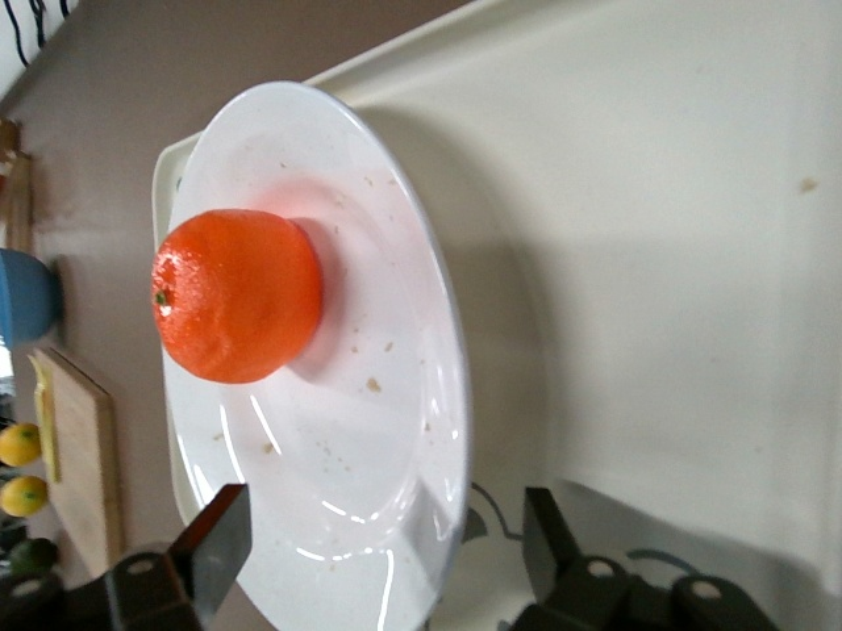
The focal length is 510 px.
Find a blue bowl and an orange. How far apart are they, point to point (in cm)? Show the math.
Blue bowl: at (30, 289), depth ≈ 60.0 cm
Orange: at (234, 272), depth ≈ 18.6 cm
Difference across the image ≈ 39.9 cm
Depth difference = 60.0 - 18.6 = 41.4 cm
Total distance = √(difference across the image² + depth difference²) = √(39.9² + 41.4²) = 57.5 cm
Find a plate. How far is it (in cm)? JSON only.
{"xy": [349, 443], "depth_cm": 21.1}
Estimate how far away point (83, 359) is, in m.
0.585
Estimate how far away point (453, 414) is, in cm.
14.5
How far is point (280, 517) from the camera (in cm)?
23.8
